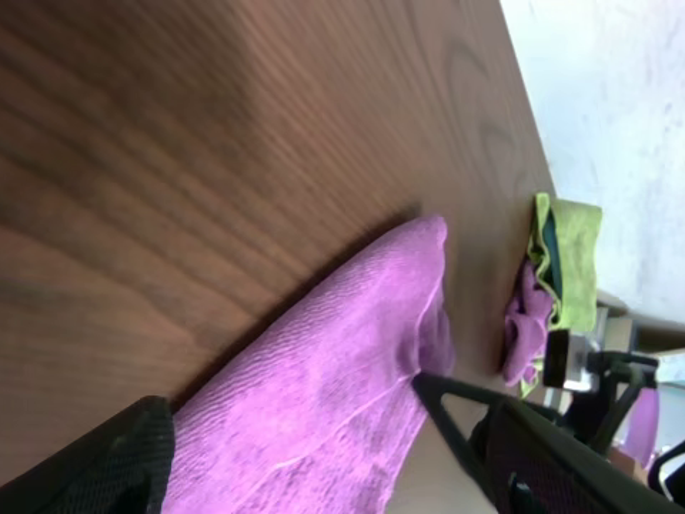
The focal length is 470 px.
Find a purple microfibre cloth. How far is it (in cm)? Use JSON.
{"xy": [530, 307], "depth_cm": 56.6}
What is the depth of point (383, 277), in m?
0.282
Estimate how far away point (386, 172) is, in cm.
29.2
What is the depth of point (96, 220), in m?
0.148
